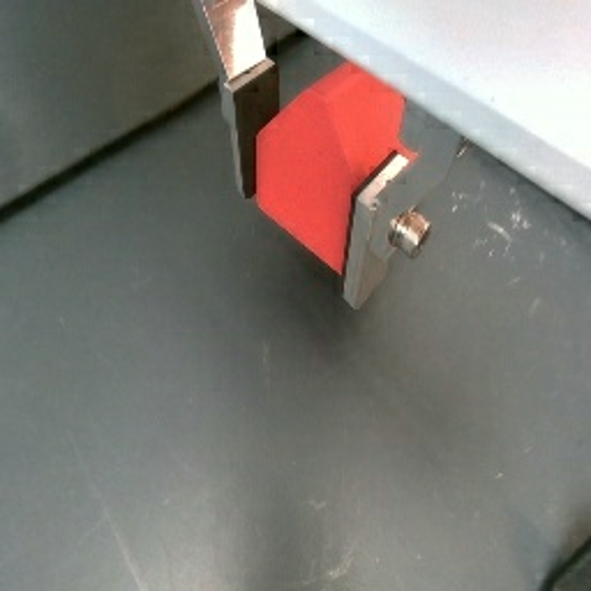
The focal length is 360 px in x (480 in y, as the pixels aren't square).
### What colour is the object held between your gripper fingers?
The object between the fingers is red.

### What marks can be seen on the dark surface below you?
Pale scratches and scuffs.

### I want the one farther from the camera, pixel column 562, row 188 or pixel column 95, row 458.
pixel column 95, row 458

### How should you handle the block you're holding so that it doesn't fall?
Keep a steady, firm grip.

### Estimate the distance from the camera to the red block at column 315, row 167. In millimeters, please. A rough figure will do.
approx. 128mm

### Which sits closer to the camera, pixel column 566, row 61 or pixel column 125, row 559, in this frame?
pixel column 566, row 61

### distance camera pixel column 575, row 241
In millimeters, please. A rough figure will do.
approx. 197mm

